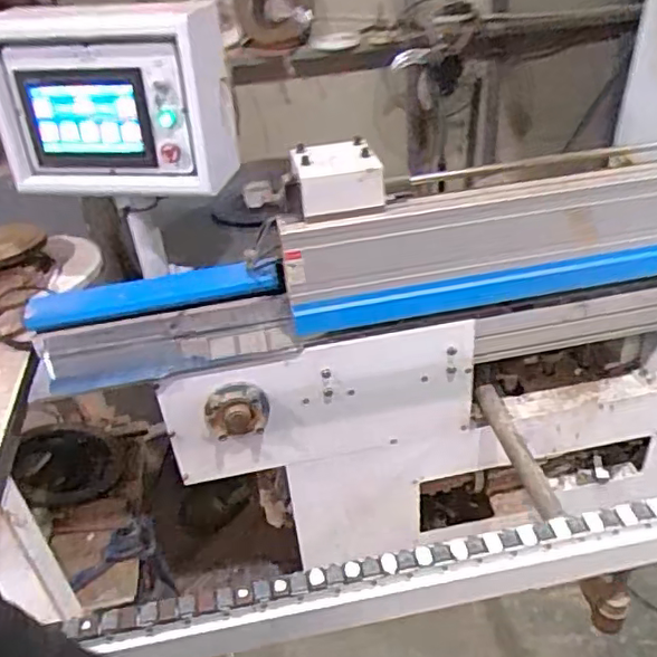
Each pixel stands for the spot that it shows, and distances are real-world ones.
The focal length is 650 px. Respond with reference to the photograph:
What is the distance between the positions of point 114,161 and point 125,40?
9.56 inches

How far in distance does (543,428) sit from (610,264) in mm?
448

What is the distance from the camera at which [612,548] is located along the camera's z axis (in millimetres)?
885

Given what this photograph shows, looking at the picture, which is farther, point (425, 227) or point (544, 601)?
point (544, 601)

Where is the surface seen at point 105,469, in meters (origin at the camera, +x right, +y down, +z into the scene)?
(-0.697, 0.444, 2.045)

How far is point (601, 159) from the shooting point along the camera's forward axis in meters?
1.25

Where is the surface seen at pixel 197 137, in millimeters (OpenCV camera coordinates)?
(-273, -397, 1372)

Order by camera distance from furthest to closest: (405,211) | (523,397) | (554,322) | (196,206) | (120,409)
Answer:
(120,409) > (196,206) > (523,397) > (554,322) > (405,211)

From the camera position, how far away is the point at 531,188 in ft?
4.08

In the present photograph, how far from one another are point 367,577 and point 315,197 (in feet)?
2.20

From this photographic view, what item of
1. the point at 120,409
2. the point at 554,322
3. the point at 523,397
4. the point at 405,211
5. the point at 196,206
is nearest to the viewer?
the point at 405,211

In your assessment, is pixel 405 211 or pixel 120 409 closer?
pixel 405 211

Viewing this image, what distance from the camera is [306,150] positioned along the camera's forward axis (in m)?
1.24

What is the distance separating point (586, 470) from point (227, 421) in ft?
3.20

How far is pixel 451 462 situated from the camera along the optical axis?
1523mm

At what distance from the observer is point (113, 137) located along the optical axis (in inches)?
55.27

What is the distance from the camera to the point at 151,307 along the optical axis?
138.1cm

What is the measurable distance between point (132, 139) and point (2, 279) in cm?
52.1

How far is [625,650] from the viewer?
60.89 inches

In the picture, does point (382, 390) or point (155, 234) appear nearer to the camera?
point (382, 390)

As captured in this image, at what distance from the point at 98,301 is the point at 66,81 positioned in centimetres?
46.6

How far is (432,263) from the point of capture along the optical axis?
1.25 meters

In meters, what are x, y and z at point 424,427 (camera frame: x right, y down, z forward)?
(0.217, 0.224, 1.456)
